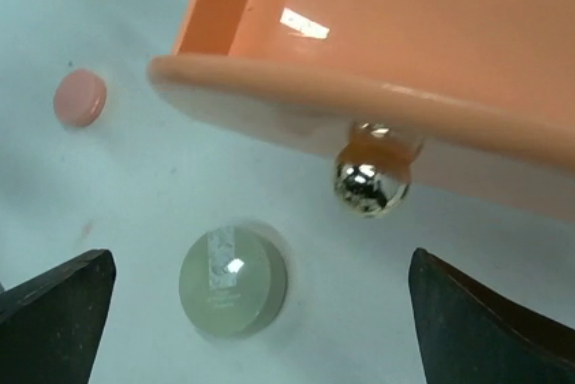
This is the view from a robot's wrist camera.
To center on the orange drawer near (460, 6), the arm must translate right.
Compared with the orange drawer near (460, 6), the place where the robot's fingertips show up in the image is lower.
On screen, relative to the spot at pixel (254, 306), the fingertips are higher.
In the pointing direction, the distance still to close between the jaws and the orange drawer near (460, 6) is 3.4 in.
